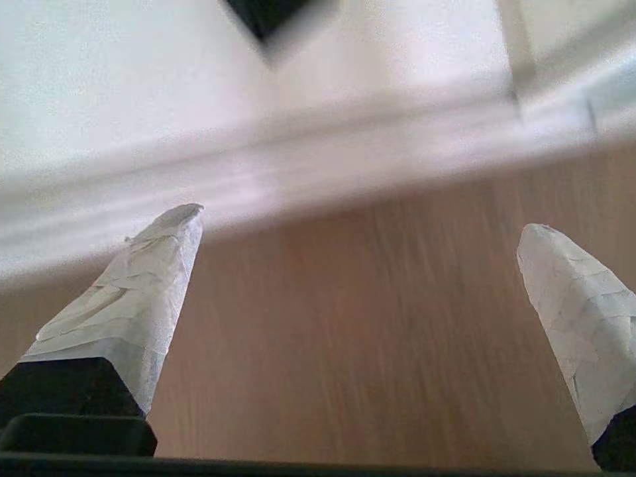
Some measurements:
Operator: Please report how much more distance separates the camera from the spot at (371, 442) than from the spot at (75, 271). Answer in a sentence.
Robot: From the camera, the spot at (371, 442) is more distant than the spot at (75, 271) by 106 millimetres.
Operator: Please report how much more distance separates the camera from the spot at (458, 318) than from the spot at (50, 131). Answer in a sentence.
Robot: From the camera, the spot at (458, 318) is more distant than the spot at (50, 131) by 142 millimetres.
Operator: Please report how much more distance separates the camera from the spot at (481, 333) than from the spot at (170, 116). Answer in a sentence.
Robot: From the camera, the spot at (481, 333) is more distant than the spot at (170, 116) by 118 millimetres.
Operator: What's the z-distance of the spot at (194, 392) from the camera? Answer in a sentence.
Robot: The estimated depth of the spot at (194, 392) from the camera is 590 millimetres.
